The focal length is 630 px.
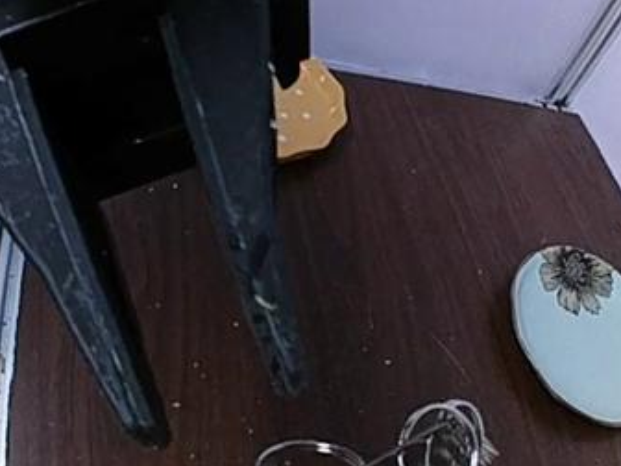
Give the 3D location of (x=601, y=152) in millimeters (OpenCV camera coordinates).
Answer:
(406, -107, 806)

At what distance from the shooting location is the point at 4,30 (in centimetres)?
10.7

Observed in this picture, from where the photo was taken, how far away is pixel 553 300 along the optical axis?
590 millimetres

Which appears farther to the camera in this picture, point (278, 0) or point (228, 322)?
point (228, 322)

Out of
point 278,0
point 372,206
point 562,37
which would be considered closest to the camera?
point 278,0

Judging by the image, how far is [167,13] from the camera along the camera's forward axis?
11.0 cm

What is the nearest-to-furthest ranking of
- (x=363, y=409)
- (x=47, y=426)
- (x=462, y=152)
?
(x=47, y=426) → (x=363, y=409) → (x=462, y=152)

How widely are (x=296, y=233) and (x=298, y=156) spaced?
8.1cm

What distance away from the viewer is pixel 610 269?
0.627 metres

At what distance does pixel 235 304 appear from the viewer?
0.486 meters

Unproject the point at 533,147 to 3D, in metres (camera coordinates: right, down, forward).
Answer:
(0.282, -0.105, 0.754)

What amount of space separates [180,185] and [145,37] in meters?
0.425

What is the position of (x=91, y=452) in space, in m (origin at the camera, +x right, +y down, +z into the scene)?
(-0.142, 0.146, 0.381)

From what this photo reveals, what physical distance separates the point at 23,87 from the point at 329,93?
1.849ft

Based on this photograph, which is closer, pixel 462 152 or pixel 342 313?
pixel 342 313

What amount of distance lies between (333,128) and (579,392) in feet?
1.132

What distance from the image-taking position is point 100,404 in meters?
0.404

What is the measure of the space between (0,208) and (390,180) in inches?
21.57

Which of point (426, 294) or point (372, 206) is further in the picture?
point (372, 206)

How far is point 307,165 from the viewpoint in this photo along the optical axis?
0.603 metres

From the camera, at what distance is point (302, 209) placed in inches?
22.36

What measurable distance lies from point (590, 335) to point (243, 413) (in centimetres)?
35.7

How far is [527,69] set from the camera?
0.861m
